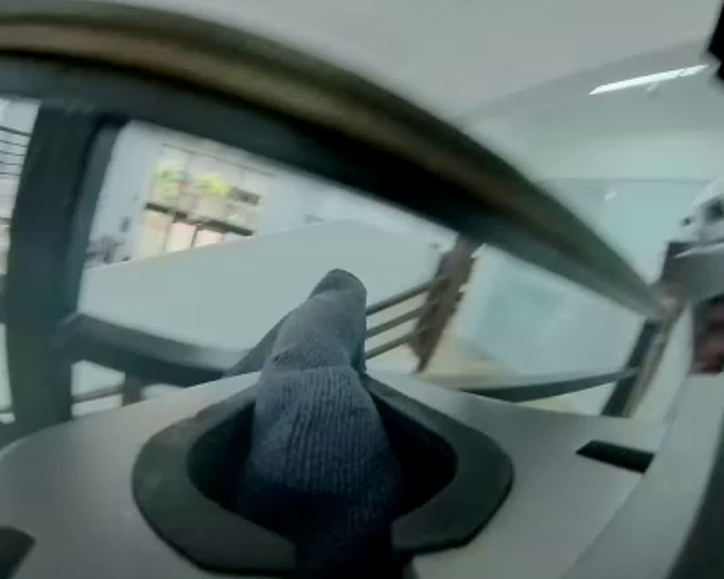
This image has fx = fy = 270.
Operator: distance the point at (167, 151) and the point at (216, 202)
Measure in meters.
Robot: Roughly 1.76 meters
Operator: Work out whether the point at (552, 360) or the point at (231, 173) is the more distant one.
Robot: The point at (231, 173)
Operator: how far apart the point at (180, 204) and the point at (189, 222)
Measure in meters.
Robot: Roughly 0.49 meters
